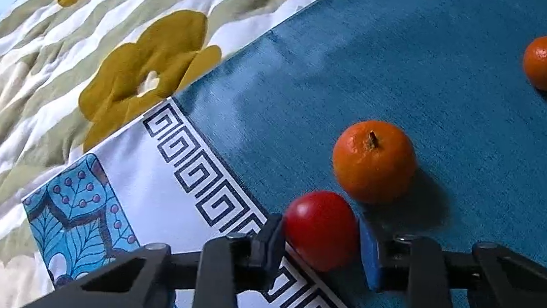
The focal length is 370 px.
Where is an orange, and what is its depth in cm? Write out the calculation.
Position in the image: (373, 159)
Endpoints: (332, 162), (416, 162)
Apparent size = 416 - 332 = 84 px
Actual size ≈ 3.9 cm
Depth = focal length * actual size / apparent size = 370 * 3.9 / 84 = 17.2 cm
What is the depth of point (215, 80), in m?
0.233
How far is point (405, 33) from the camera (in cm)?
23.8
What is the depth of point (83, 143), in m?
0.481
